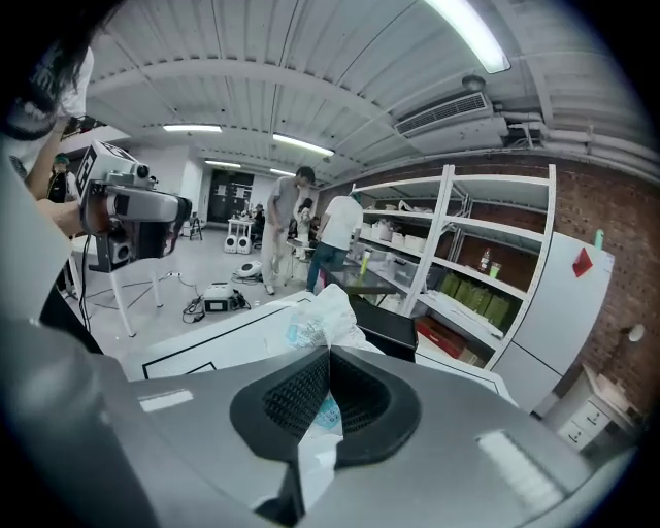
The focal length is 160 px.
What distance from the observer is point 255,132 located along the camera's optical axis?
9.082ft

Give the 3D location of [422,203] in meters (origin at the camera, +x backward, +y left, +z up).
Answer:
(-2.231, -1.521, 1.034)

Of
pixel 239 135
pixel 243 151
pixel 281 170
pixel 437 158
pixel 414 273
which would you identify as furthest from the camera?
pixel 281 170

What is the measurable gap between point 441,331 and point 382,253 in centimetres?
124.8

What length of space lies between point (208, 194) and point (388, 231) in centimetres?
700.8

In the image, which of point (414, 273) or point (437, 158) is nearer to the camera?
point (414, 273)

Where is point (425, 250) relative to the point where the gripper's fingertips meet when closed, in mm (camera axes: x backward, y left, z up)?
(-1399, -1032, 231)

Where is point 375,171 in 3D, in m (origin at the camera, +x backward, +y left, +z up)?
(-3.336, -1.122, 2.294)

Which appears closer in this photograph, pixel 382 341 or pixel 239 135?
pixel 382 341

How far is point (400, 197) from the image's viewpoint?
2.64 meters

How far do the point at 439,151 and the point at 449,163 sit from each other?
0.23 metres

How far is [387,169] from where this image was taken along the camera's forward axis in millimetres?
3005

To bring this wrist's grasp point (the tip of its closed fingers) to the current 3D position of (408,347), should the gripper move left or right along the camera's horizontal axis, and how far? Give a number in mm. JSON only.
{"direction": "right", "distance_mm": 197}

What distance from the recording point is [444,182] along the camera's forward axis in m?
1.30

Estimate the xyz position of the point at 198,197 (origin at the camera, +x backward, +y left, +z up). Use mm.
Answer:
(-4337, 4677, 2482)

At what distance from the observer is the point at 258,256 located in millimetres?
3586

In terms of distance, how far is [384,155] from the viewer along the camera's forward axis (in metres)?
3.03

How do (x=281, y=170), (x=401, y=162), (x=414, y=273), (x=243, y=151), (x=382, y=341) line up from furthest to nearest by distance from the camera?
(x=281, y=170)
(x=243, y=151)
(x=401, y=162)
(x=414, y=273)
(x=382, y=341)

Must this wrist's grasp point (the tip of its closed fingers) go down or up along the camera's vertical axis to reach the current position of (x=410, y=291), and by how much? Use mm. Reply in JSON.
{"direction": "down", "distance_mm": 223}

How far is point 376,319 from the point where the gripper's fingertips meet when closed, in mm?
352

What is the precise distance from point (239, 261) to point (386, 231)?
2.86m

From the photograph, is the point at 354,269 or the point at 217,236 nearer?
the point at 354,269

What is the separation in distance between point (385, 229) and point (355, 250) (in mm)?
611

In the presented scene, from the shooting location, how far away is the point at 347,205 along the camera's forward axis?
185.5cm

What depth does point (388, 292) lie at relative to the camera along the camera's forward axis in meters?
1.39

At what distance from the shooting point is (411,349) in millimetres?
322

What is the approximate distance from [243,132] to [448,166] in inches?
165.52
